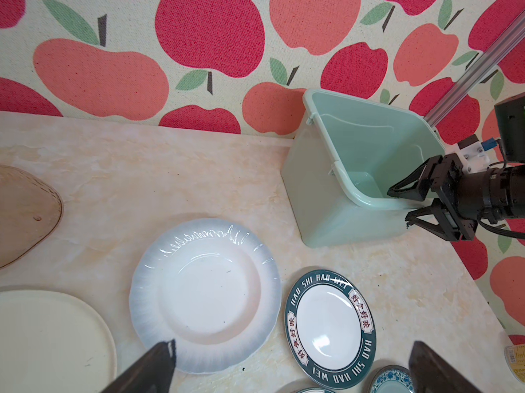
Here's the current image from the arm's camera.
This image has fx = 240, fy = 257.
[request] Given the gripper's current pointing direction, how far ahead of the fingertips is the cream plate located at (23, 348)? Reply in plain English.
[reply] Approx. 5 in.
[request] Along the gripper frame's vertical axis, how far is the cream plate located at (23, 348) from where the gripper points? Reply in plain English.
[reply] The gripper should go 6 in down.
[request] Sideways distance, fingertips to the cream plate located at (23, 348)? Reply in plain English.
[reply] I'd say 12 in left.
